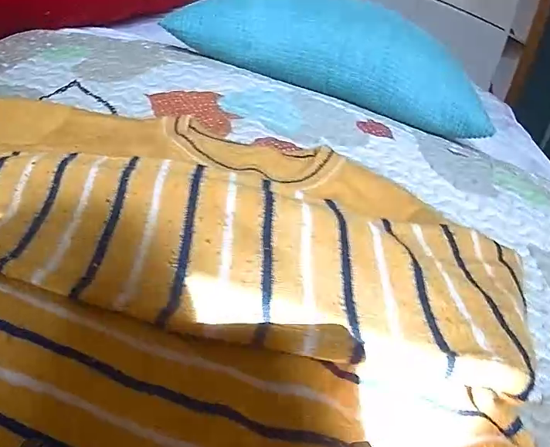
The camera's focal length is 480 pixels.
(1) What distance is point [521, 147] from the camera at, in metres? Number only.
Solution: 0.804
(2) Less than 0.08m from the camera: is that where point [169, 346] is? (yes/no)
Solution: No
